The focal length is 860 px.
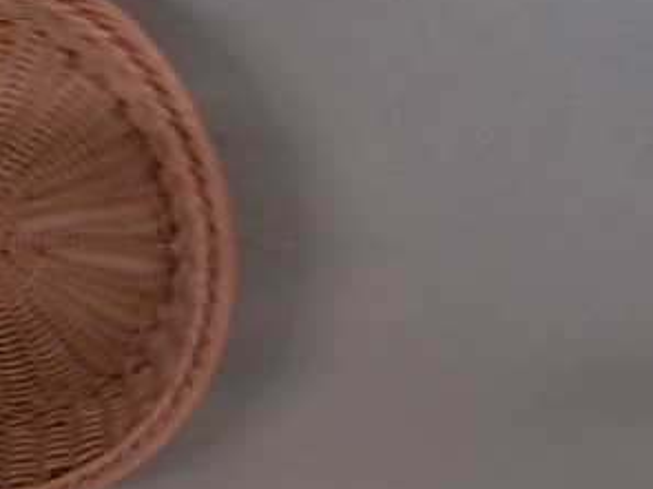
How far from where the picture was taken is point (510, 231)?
0.450 m

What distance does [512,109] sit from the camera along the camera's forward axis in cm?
43.7

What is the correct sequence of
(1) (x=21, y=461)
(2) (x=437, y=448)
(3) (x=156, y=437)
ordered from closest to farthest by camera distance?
1. (3) (x=156, y=437)
2. (1) (x=21, y=461)
3. (2) (x=437, y=448)

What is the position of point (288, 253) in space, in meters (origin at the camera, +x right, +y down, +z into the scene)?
(-0.021, 0.005, 0.456)

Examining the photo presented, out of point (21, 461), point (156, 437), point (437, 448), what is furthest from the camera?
point (437, 448)

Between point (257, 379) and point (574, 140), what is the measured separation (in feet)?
0.657

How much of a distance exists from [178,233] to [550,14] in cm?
20.1

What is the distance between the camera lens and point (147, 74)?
15.03 inches

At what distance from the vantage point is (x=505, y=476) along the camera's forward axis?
48.3 cm

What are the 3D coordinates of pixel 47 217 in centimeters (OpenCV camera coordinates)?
(-14.7, -1.5, 44.1)

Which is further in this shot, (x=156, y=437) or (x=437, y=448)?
(x=437, y=448)

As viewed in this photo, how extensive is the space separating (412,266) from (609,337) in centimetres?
10.7

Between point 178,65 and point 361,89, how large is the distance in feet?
0.299

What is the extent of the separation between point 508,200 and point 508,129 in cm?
3.4

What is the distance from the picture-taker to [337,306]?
0.462 meters

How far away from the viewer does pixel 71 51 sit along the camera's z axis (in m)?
0.418

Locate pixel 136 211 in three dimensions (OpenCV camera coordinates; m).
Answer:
(-0.098, -0.017, 0.440)

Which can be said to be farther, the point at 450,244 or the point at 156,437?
the point at 450,244

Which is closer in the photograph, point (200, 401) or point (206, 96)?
point (206, 96)

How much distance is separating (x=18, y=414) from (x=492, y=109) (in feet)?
0.996

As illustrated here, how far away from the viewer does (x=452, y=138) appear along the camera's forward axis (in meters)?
0.440

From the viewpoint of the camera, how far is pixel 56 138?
1.410ft

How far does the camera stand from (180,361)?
41.6 centimetres
